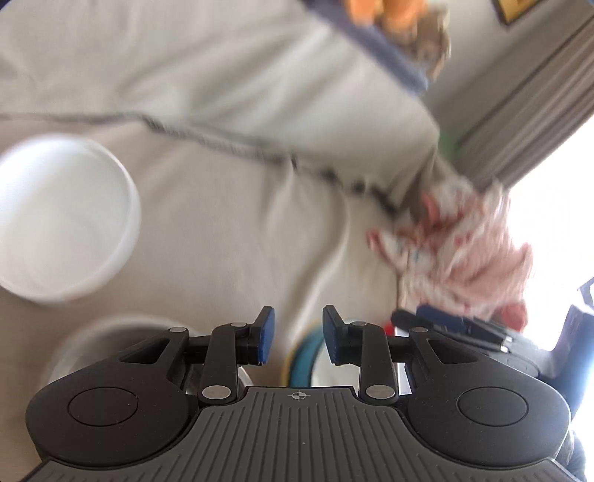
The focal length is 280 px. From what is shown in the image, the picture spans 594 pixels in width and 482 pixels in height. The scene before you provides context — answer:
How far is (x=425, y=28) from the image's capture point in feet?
1.144

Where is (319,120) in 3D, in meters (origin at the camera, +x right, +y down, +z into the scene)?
(0.043, -0.241, 0.501)

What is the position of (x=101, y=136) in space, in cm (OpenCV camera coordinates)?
(-25.6, -14.0, 27.4)

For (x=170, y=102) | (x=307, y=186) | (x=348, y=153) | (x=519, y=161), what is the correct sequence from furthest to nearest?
(x=519, y=161)
(x=348, y=153)
(x=307, y=186)
(x=170, y=102)

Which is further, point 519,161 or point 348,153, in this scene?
point 519,161

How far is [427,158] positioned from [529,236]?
39.6 cm

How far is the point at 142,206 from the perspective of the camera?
27.9cm

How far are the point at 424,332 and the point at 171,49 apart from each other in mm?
429

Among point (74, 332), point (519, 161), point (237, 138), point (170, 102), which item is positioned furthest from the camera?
point (519, 161)

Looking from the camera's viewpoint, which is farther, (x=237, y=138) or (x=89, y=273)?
(x=237, y=138)

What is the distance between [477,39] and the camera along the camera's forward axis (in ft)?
2.078

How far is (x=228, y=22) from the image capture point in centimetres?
29.1

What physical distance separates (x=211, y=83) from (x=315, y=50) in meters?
0.180

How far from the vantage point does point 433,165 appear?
698mm

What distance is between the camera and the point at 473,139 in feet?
2.636

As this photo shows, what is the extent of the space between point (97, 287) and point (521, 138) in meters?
1.112

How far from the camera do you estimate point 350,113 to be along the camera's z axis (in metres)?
0.517

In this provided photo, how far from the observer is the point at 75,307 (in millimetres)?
180

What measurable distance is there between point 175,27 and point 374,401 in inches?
17.16

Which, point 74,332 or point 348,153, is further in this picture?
point 348,153

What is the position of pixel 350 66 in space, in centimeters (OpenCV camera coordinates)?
(9.8, -32.9, 43.1)

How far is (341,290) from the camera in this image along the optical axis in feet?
1.380

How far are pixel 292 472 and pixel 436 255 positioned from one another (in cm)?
63.2
